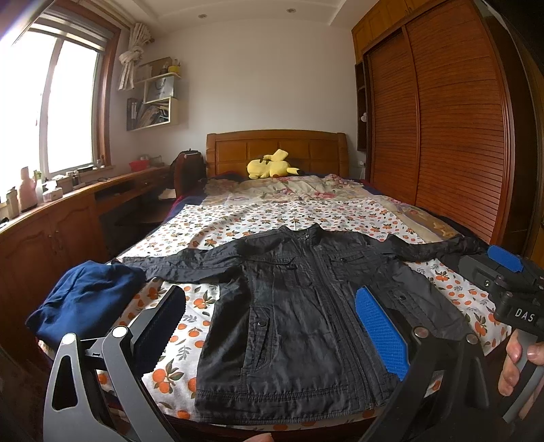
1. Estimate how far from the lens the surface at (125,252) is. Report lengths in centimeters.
68 cm.
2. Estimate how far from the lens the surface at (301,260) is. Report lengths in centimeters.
63 cm.
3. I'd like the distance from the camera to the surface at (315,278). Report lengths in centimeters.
54 cm.
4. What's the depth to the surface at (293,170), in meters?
1.83 m.
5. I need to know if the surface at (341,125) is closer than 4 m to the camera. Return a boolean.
True
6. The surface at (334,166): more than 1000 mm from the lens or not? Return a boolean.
True
